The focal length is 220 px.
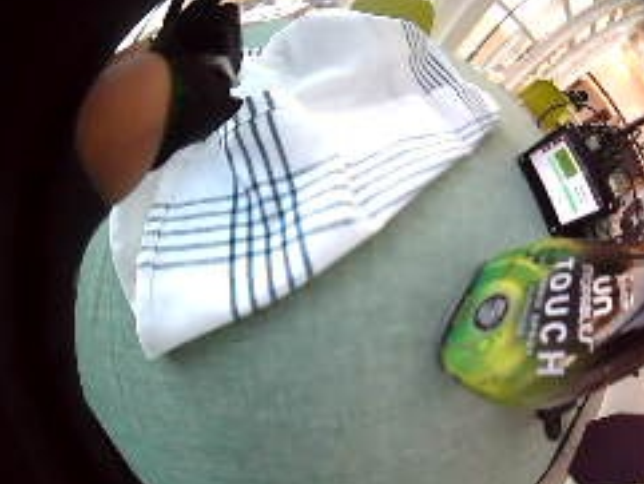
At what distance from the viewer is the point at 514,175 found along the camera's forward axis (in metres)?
0.196

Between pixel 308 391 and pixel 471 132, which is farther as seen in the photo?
pixel 471 132

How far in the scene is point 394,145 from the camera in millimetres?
161

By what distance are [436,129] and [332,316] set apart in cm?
19.7

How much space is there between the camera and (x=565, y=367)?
0.117 ft

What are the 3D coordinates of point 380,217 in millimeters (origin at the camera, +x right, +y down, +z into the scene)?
(37, -16, 137)

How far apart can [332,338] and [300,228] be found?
6.6 centimetres

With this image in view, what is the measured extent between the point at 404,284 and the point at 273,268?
0.274 feet

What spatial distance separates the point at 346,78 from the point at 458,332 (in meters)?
0.222

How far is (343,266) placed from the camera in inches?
5.40

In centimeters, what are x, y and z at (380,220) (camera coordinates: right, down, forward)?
(3.7, -1.4, 13.6)

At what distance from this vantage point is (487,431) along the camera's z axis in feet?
0.310

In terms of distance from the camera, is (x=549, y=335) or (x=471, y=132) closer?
(x=549, y=335)

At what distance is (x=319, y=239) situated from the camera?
0.406ft

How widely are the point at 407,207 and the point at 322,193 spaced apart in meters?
0.069

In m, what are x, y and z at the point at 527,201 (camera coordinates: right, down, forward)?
(0.247, -0.058, 0.183)

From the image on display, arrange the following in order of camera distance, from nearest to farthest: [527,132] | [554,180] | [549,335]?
[549,335]
[554,180]
[527,132]

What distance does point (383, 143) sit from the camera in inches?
6.31

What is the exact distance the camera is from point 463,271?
142 millimetres

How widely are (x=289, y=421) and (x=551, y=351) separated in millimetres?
142

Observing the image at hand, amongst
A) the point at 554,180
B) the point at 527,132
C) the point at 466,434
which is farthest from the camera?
the point at 527,132

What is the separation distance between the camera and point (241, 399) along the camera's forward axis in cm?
10.4
